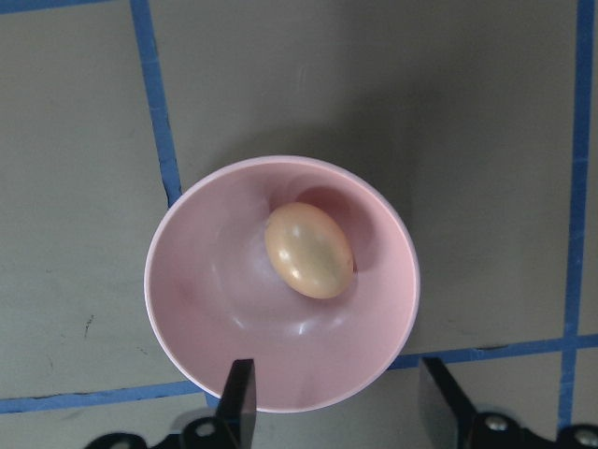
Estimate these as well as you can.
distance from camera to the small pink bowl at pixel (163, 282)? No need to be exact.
Looks like 22 centimetres.
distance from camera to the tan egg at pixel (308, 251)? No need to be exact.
Looks like 23 centimetres.
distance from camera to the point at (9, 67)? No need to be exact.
Looks like 24 centimetres.
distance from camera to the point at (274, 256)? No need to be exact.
Looks like 24 centimetres.
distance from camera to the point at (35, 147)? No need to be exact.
Looks like 25 centimetres.
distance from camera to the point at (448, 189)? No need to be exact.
Looks like 26 centimetres.
